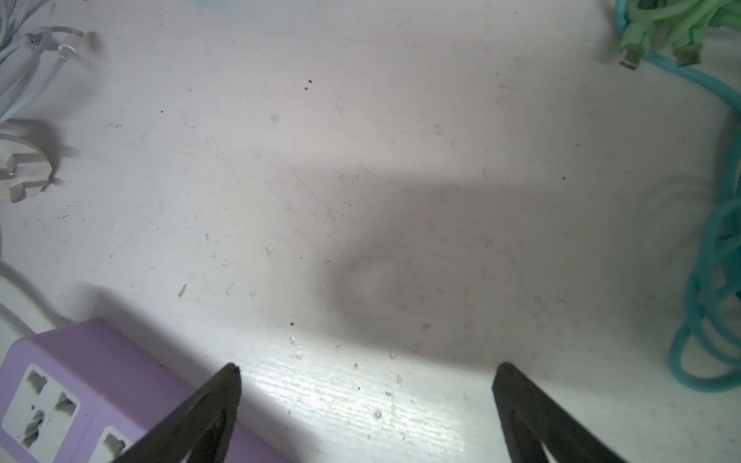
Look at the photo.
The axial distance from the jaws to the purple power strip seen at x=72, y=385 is 1.7 centimetres.
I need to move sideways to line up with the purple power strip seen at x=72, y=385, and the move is 13.7 centimetres left.
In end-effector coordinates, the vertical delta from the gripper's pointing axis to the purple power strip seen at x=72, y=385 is 2.8 centimetres down.
